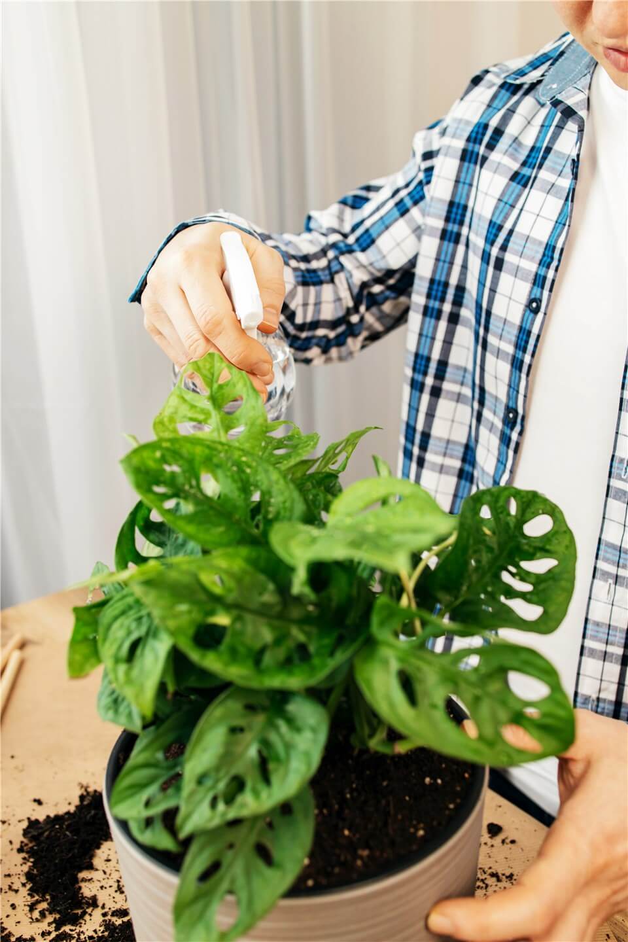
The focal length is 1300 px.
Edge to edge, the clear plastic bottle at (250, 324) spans 7.7 cm.
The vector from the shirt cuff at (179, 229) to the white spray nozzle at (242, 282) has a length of 15.6 cm.
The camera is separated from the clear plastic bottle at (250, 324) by 90.4 cm.
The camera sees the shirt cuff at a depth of 103.9 cm.
